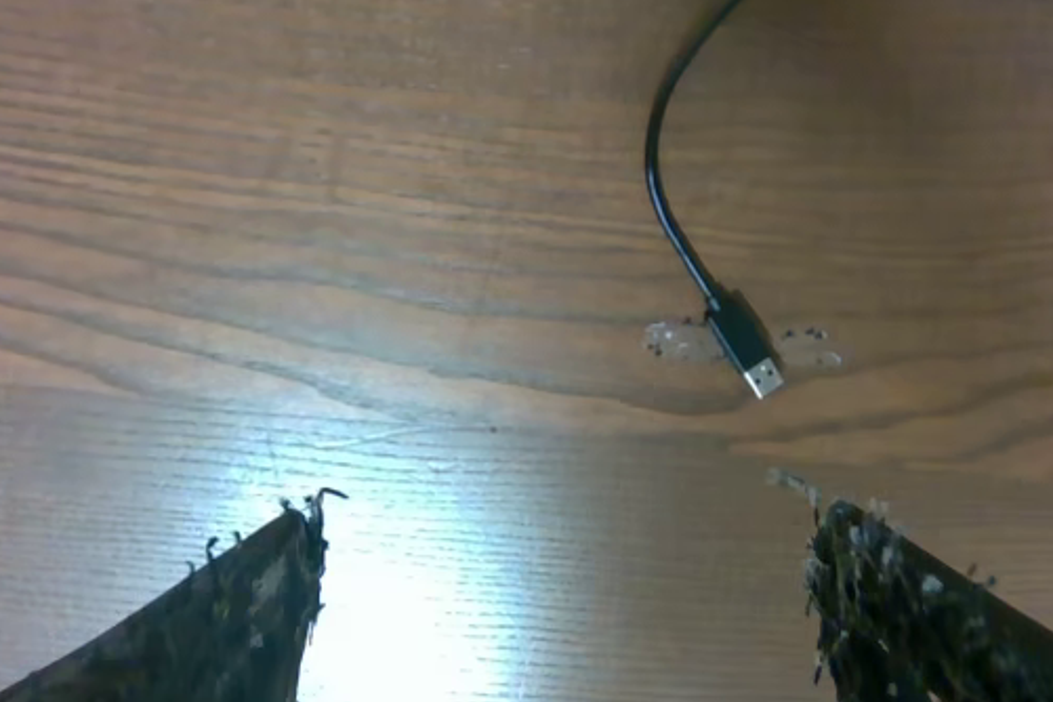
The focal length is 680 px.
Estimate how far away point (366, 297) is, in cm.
26.8
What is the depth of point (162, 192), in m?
0.258
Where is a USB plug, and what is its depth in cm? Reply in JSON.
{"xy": [732, 320], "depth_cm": 27.1}
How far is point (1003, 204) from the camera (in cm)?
27.4
